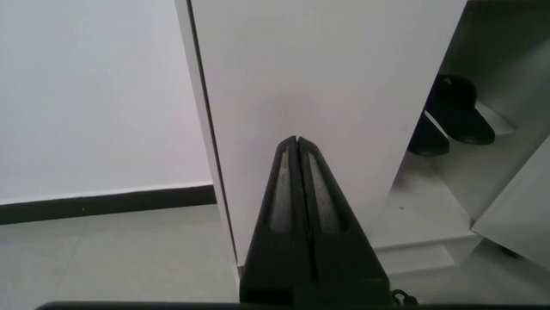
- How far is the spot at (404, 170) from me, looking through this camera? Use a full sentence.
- The camera depth at the spot at (404, 170) is 67.3 centimeters.
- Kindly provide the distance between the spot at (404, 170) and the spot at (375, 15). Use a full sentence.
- Going straight from the spot at (404, 170) to the spot at (375, 15) covers 51.2 centimeters.
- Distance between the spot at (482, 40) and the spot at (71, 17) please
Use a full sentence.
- The spot at (482, 40) and the spot at (71, 17) are 72.6 centimeters apart.
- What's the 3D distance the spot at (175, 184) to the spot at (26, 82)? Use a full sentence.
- The segment joining the spot at (175, 184) and the spot at (26, 82) has a length of 35.7 centimeters.
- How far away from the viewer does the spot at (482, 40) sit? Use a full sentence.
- The distance from the camera to the spot at (482, 40) comes out to 52.3 centimeters.
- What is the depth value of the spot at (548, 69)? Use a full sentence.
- From the lens, the spot at (548, 69) is about 41.0 centimeters away.
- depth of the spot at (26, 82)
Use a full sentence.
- The depth of the spot at (26, 82) is 50.8 centimeters.
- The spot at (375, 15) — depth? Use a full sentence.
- The estimated depth of the spot at (375, 15) from the camera is 24.0 centimeters.
